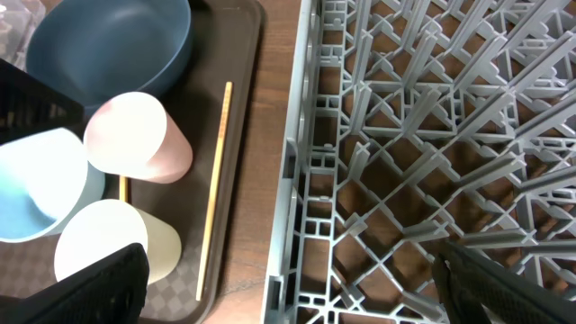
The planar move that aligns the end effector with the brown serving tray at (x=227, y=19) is 8.0 cm left and 8.1 cm up.
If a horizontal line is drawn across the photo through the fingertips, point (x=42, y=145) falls above it.
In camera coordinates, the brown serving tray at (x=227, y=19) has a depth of 38.9 cm.
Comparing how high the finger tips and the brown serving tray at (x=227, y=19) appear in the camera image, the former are lower.
